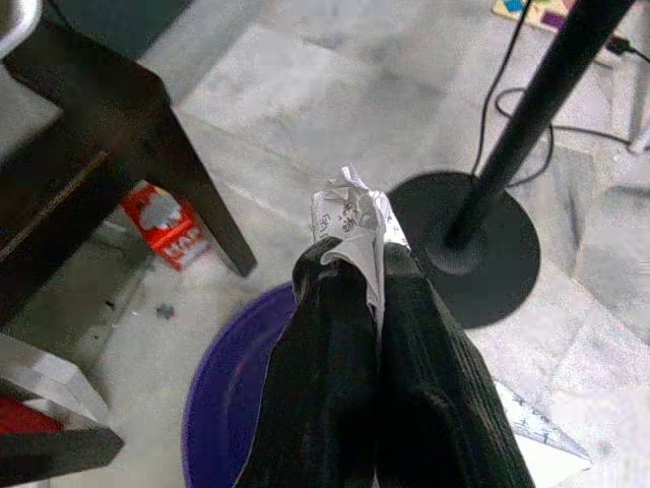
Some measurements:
Which object lies further away from the lens, point <142, 86> or point <549, 264>? Format: JSON
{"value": "point <549, 264>"}
Which object lies further away from the lens, point <559, 328> or point <181, 94>? Format: JSON
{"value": "point <181, 94>"}
Which object lies further away from the lens, point <43, 97> or point <597, 151>? Format: JSON
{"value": "point <597, 151>"}
Camera distance of point <589, 244> in millimetres? Format: JSON
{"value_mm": 727}
Checking: how far is point <589, 244> from point <142, 86> in millimetres? Format: JSON
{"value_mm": 743}
